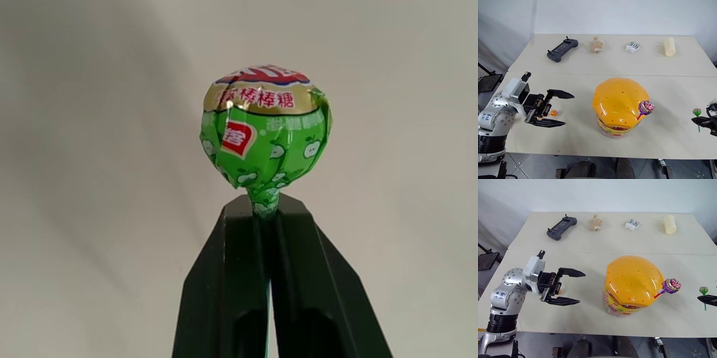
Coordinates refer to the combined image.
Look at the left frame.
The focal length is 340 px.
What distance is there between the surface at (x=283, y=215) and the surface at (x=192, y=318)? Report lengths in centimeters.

3.1 cm.

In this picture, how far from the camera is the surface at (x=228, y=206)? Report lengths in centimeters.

8.5 cm.

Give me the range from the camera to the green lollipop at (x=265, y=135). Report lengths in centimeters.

6.8 cm.

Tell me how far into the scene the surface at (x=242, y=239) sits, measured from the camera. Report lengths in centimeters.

7.2 cm.

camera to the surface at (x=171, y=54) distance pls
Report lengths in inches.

5.3 in.

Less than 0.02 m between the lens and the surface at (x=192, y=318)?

No.

